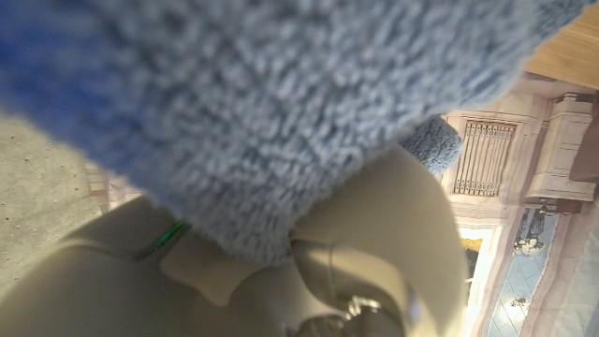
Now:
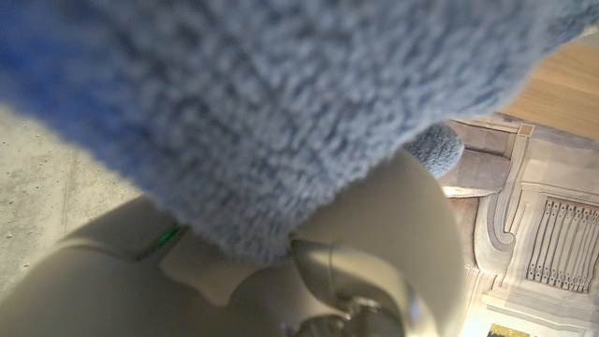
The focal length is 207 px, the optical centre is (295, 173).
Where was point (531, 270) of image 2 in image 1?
[457, 185]
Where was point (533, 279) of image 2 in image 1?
[458, 192]
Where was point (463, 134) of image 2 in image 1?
hidden
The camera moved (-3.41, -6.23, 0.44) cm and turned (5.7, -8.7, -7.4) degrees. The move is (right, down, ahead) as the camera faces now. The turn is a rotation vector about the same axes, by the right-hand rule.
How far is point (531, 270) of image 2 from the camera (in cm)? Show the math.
Same point in image 1: (457, 185)
Lens distortion: small, but non-square pixels can throw off triangulation
Depth by eye: about 48.1 cm
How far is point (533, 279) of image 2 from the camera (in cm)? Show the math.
Same point in image 1: (458, 192)
Lens distortion: small, but non-square pixels can throw off triangulation
Depth by eye: about 48.1 cm
